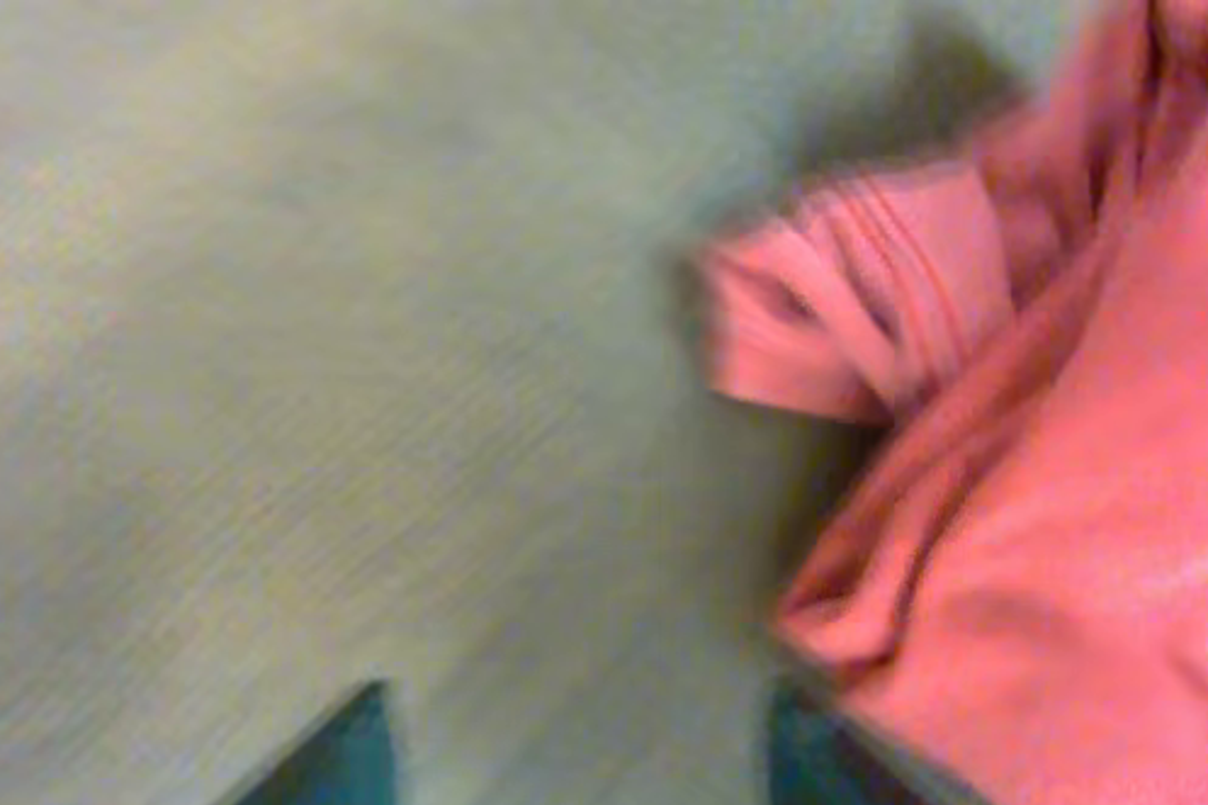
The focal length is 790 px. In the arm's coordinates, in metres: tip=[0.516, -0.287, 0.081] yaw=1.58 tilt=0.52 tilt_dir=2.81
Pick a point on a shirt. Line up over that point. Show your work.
Shirt: pixel (1092, 487)
Spot straight below the gripper: (509, 595)
Gap right in the image ≈ 0.117 m
Gap up in the image ≈ 0.027 m
Image right, in the arm's axes = (cos(yaw), sin(yaw)) = (cos(1.58), sin(1.58)) = (-0.009, 1.000)
Image up, in the arm's axes = (-sin(yaw), cos(yaw)) = (-1.000, -0.009)
Move = gap right × image right + gap up × image up = 0.117 × (-0.009, 1.000) + 0.027 × (-1.000, -0.009) = (-0.028, 0.117) m
New position = tip + move = (0.516, -0.287) + (-0.028, 0.117) = (0.488, -0.170) m
Distance to move = √((-0.028)² + 0.117²) = 0.120 m
Lined up to begin with (within 0.02 m)? 0.120 ≥ 0.02, so no
